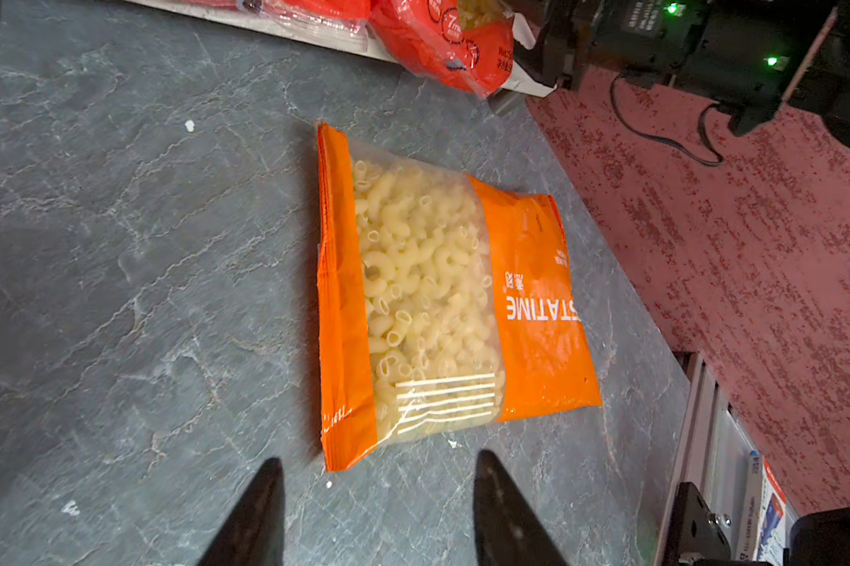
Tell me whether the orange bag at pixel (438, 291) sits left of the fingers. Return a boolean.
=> False
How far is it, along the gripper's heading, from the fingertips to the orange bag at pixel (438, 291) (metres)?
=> Something like 0.178 m.
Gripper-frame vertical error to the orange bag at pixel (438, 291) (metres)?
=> Go 0.082 m down.
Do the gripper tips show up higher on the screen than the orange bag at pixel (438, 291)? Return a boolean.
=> False.
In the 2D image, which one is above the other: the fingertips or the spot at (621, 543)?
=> In the 2D image, the fingertips are above the spot at (621, 543).
